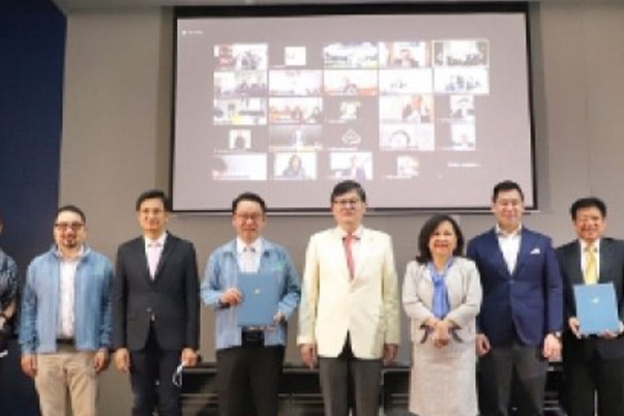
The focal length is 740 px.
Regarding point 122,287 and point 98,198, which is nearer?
point 122,287

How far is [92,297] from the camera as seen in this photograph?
4009 mm

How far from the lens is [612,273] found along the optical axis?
378 centimetres

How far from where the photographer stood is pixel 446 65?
575 centimetres

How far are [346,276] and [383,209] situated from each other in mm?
2024

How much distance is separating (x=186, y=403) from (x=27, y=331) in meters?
1.19

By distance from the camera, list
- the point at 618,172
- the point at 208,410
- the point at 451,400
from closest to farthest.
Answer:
the point at 451,400, the point at 208,410, the point at 618,172

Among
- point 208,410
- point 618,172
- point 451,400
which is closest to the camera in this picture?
point 451,400

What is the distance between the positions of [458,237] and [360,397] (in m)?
0.95

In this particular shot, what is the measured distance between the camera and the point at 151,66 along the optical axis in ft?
19.8

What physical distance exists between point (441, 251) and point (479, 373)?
0.70 meters

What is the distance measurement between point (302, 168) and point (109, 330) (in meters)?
2.22

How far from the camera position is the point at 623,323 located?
3.70 meters

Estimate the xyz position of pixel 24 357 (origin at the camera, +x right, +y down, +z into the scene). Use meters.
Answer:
(-1.50, 0.78, 3.98)

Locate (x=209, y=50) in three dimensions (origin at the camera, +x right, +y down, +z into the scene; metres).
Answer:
(-0.80, -1.24, 5.92)

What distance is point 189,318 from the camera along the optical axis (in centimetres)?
393

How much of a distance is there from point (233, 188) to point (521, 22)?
261 centimetres

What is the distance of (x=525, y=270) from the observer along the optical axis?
12.2ft

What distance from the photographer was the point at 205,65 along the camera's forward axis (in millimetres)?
5902

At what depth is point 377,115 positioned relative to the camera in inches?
227

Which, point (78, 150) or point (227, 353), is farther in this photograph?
point (78, 150)

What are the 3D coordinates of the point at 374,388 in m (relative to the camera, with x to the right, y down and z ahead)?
(0.31, 0.91, 3.72)

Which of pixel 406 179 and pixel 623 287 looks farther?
pixel 406 179
